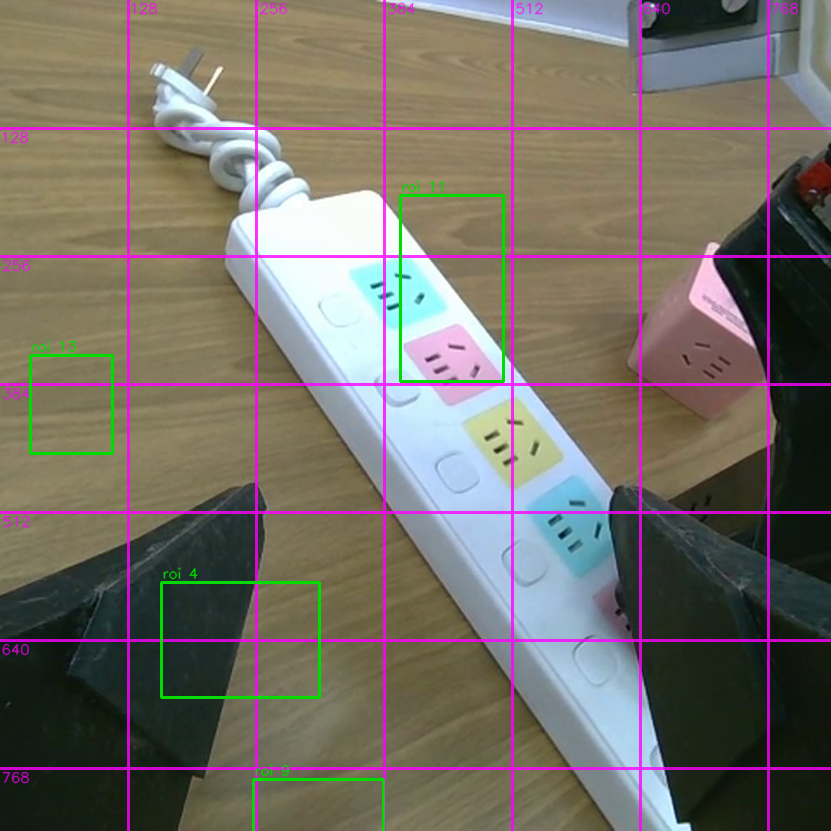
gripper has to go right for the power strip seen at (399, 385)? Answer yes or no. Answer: no
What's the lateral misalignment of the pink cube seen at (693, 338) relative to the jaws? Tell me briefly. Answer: Probably 12.3 centimetres right.
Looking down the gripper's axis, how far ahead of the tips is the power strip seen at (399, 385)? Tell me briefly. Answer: About 9.9 centimetres, forward only.
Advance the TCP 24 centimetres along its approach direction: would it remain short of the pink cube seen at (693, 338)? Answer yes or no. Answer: no
